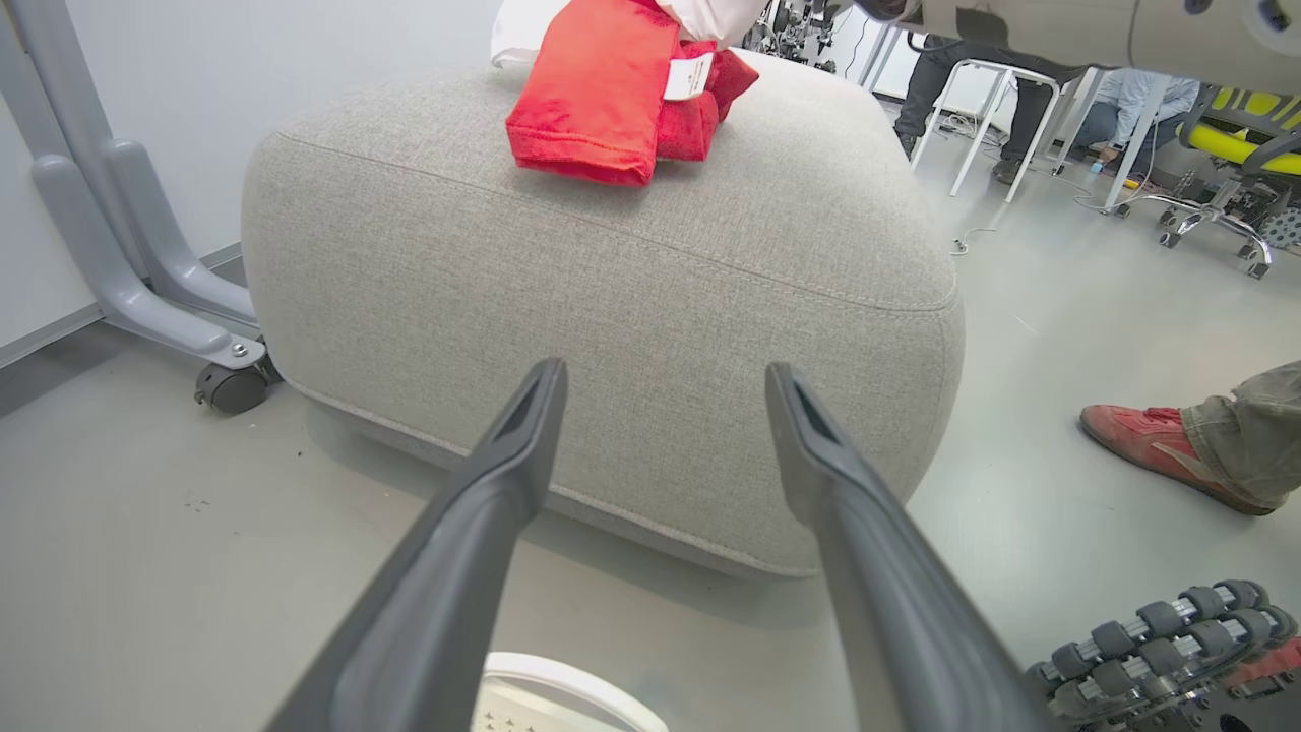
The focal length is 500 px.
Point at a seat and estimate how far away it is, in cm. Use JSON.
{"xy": [610, 295], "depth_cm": 30.1}
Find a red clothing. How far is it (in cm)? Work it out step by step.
Location: (596, 90)
Endpoints: (538, 52), (704, 159)
Size in pixels = sqrt((704 - 538)^2 + (159 - 52)^2) = 197 px
Real size ≈ 12.2 cm
Distance = focal length * real size / size in pixels = 500 * 12.2 / 197 = 31.0 cm
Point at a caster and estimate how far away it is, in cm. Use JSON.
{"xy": [234, 389], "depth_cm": 52.9}
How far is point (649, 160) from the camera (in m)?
0.293
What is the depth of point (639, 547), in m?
0.501
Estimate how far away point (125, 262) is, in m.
0.524
